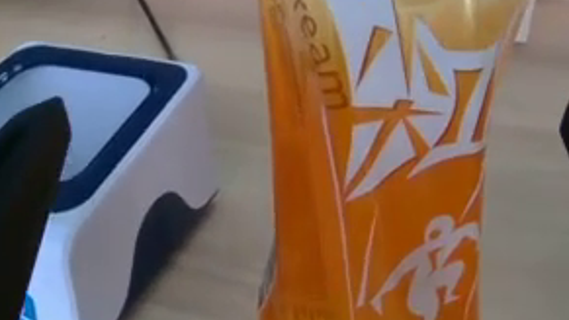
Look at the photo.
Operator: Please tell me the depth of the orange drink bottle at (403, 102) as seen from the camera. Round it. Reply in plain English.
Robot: Relative to the camera, the orange drink bottle at (403, 102) sits at a depth of 12cm.
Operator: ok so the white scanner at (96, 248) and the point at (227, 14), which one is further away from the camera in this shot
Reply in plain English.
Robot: Of the white scanner at (96, 248) and the point at (227, 14), the one with the larger depth is the point at (227, 14).
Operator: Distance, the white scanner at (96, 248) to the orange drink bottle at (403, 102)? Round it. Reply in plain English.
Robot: The actual distance between the white scanner at (96, 248) and the orange drink bottle at (403, 102) is close to 12cm.
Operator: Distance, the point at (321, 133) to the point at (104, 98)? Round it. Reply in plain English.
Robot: The direct distance between the point at (321, 133) and the point at (104, 98) works out to 14cm.
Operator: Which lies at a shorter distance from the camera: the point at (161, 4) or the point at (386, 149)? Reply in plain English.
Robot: For the point at (161, 4) versus the point at (386, 149), closer to the camera is the point at (386, 149).
